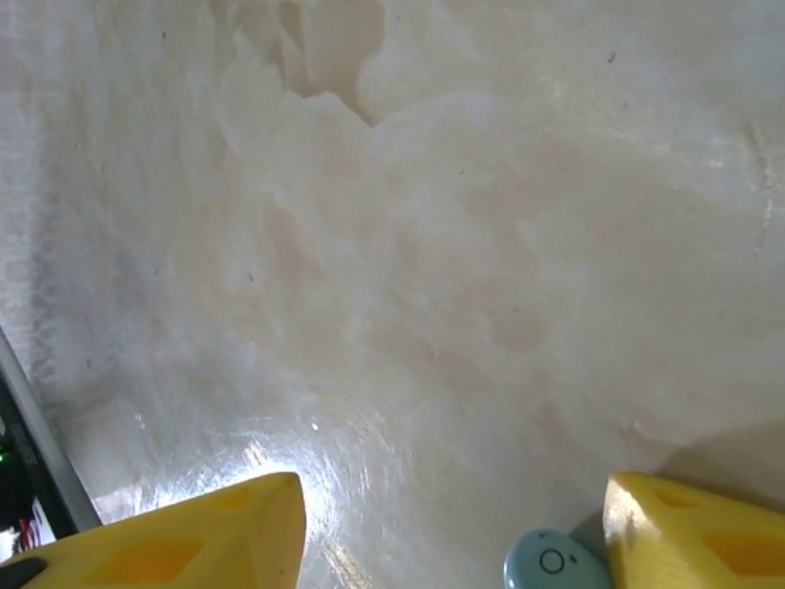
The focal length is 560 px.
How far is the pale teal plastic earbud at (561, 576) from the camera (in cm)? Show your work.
True span: about 1.8 cm
Opposite edges: (504, 576), (610, 576)
Span in pixels = 610 - 504 = 106 px
Distance from the camera = focal length * true span / span in pixels = 560 * 1.8 / 106 = 9.5 cm
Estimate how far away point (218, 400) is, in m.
0.19
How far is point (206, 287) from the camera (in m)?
0.18
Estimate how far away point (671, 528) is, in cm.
7.1
